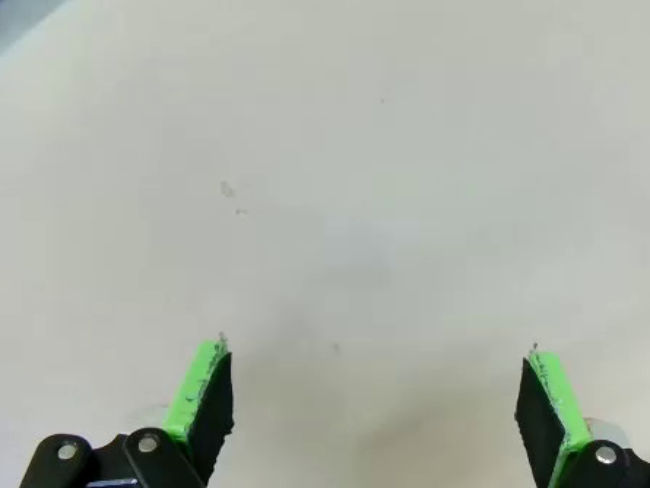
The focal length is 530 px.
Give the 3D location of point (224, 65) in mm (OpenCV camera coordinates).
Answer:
(-53, -93, 262)

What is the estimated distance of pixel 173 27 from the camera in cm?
27.0

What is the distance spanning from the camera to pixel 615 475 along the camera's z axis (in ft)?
0.272

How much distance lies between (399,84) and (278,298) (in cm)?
11.8

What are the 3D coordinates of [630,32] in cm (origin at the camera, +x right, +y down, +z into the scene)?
(15.5, -10.7, 22.3)

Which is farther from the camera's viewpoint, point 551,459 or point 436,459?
point 436,459

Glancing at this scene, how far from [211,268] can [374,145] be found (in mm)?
99

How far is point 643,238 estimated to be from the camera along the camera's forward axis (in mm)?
218

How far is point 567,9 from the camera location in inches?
9.06

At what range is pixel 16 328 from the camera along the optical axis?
0.279 m

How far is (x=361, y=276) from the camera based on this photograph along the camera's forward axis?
0.242 m

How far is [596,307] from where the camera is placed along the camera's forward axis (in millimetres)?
220

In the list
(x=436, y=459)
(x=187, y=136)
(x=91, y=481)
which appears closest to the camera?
(x=91, y=481)

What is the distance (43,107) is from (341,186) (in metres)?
0.192

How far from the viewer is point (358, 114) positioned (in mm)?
247

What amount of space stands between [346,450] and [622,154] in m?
0.193

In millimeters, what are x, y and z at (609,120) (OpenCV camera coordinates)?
(136, -59, 224)

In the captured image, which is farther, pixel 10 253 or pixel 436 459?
pixel 10 253

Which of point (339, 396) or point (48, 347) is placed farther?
point (48, 347)

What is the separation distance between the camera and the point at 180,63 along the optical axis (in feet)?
0.877

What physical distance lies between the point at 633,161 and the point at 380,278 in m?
0.134

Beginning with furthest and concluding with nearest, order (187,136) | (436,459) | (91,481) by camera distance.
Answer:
1. (187,136)
2. (436,459)
3. (91,481)

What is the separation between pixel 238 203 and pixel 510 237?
5.10 inches
